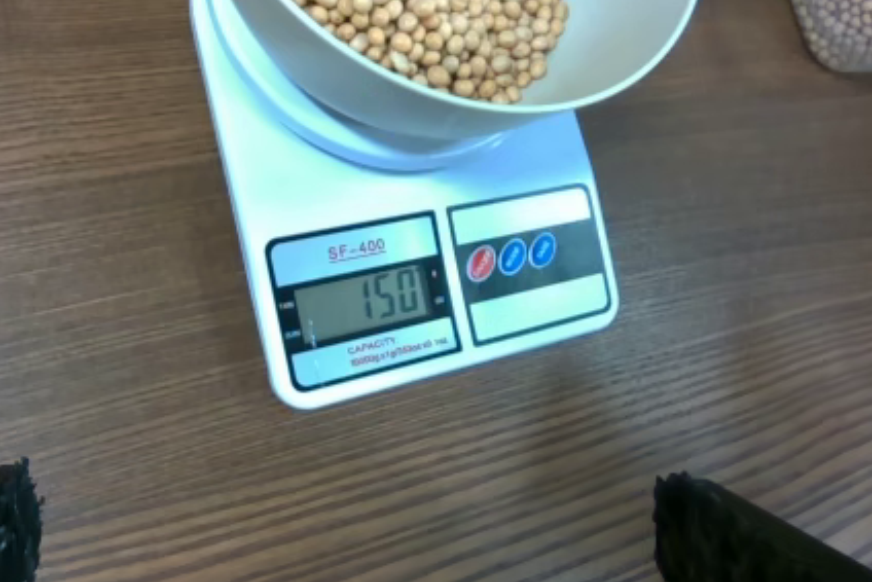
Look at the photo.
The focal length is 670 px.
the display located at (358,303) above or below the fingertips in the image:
above
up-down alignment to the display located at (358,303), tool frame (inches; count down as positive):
2
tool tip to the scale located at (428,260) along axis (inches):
6
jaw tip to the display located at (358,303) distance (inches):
6
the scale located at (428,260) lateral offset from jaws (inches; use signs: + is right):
1
